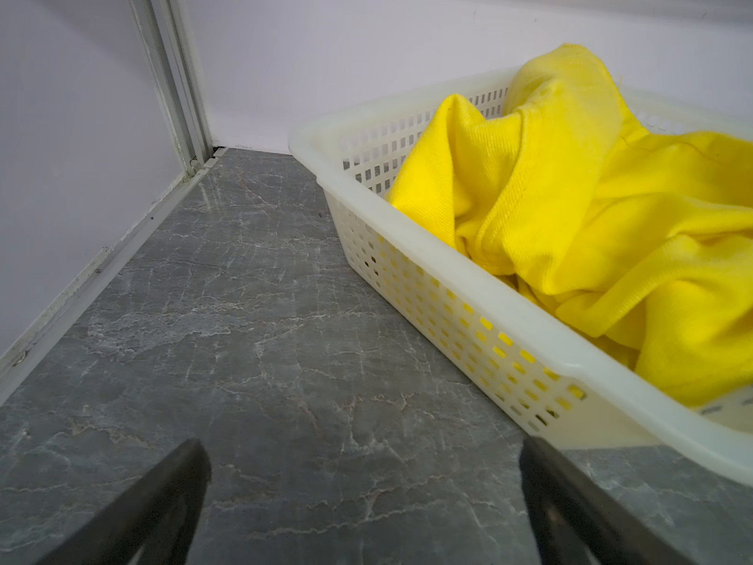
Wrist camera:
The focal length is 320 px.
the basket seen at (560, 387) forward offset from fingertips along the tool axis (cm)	3.8
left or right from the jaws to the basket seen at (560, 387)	right
